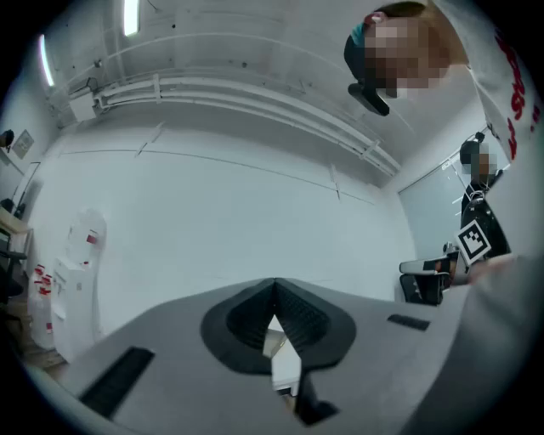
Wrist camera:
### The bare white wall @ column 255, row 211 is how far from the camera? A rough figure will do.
roughly 104 centimetres

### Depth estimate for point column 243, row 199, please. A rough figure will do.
roughly 105 centimetres

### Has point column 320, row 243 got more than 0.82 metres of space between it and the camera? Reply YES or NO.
YES

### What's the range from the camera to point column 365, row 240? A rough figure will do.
roughly 131 centimetres

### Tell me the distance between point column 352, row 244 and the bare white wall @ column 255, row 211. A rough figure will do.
roughly 106 centimetres

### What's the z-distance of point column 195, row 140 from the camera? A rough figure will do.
roughly 114 centimetres

